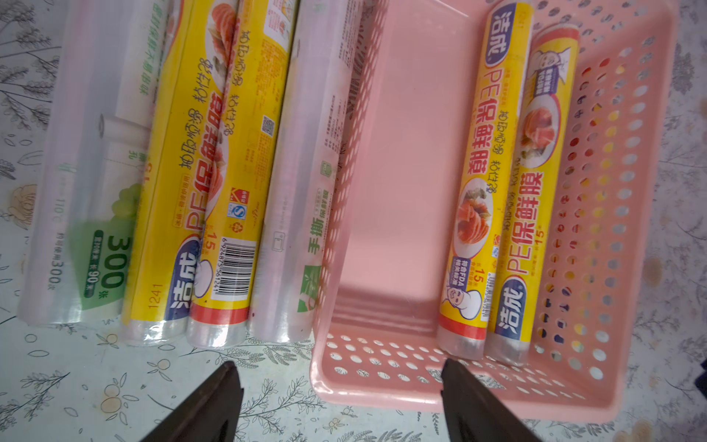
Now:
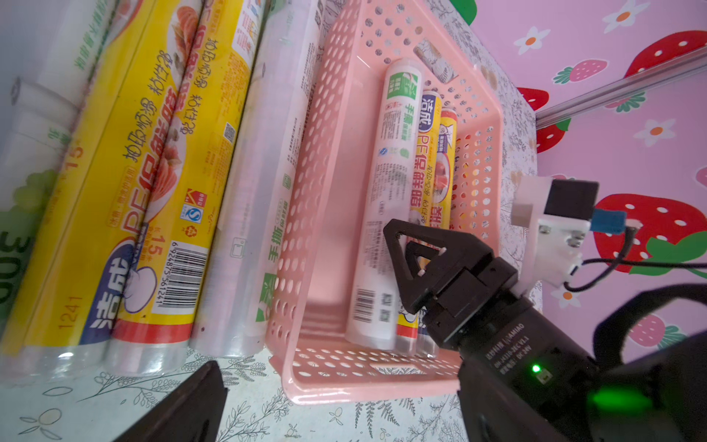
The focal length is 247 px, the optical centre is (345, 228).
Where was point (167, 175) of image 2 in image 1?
[216, 177]
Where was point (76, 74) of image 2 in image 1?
[142, 99]
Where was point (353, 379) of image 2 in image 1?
[395, 384]
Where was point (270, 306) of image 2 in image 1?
[314, 297]
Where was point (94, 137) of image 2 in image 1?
[157, 152]
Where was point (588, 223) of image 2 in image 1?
moved
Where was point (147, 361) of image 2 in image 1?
[212, 338]
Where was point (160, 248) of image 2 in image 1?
[214, 243]
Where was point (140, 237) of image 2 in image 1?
[202, 233]
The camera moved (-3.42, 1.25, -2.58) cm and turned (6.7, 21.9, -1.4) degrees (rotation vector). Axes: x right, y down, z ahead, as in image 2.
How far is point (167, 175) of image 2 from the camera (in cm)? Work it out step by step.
In image 1: (216, 177)
Lens distortion: small
With the camera's turn undone = (216, 177) rotated by (-6.7, -21.9, 1.4) degrees = (63, 189)
Disparity in x = 63 - 167 = -104 px
Pixels from centre = 63 - 345 = -282 px
Depth = (focal length × move right - pixels from centre × move ahead) / disparity = (247 × (-3.42) - (-282) × (-2.58)) / (-104) = (-844.74 - 727.56) / (-104) = -1572.3 / (-104) = 15.1 cm
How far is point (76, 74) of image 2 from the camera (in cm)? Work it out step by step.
In image 1: (142, 99)
Lens distortion: small, but non-square pixels can throw off triangulation
Estimated depth ≈ 12.9 cm
